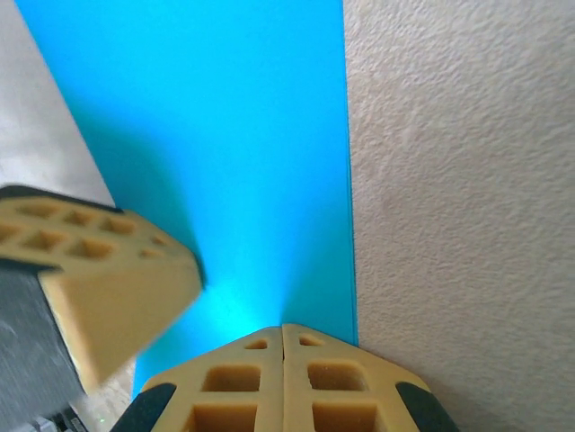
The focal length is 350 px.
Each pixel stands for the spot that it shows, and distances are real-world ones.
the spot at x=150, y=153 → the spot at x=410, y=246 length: 0.082 metres
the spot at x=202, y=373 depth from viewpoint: 0.067 metres
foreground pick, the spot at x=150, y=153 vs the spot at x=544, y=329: The spot at x=544, y=329
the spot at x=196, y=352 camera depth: 0.129 metres
